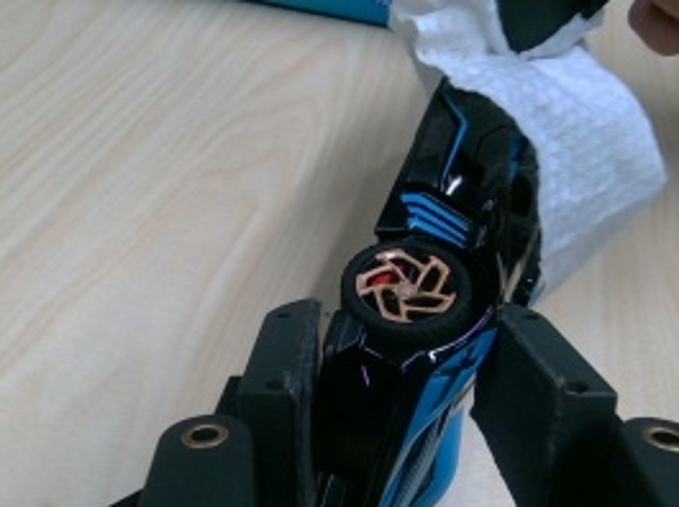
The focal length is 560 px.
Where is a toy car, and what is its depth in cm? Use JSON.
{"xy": [452, 262], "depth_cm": 9.0}
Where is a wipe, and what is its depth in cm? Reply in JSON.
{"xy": [572, 106], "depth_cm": 12.9}
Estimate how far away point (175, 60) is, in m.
0.243
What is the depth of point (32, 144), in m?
0.199
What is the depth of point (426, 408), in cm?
8.3
